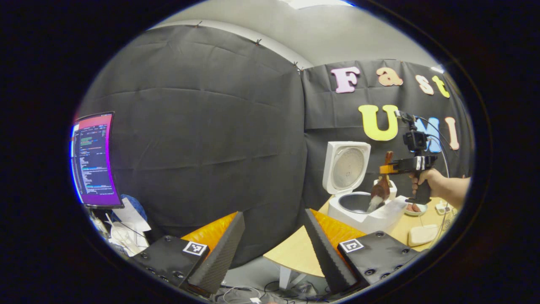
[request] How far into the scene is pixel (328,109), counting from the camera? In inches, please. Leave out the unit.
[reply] 43.3
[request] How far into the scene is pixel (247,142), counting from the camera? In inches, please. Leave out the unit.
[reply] 32.0
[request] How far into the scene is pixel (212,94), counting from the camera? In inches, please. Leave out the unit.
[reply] 23.7
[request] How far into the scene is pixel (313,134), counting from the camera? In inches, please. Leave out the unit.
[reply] 47.5
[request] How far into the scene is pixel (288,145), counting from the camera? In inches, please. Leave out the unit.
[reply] 43.3
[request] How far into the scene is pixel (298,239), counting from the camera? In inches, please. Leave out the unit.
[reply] 16.1
